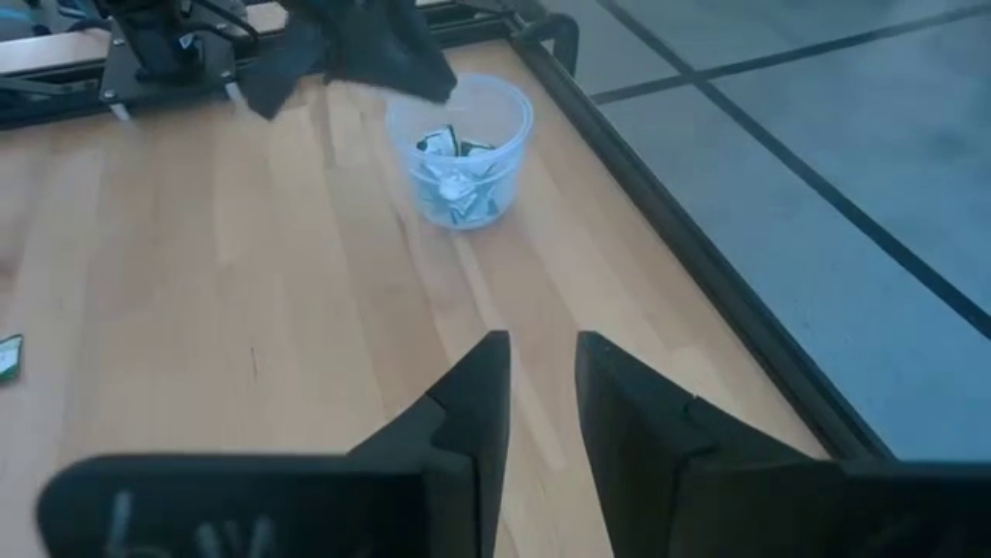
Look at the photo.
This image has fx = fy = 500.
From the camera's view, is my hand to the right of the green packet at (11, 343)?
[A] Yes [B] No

A

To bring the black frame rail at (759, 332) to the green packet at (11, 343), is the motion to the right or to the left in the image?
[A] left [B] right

A

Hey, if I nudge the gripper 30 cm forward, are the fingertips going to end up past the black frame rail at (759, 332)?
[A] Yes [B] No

A

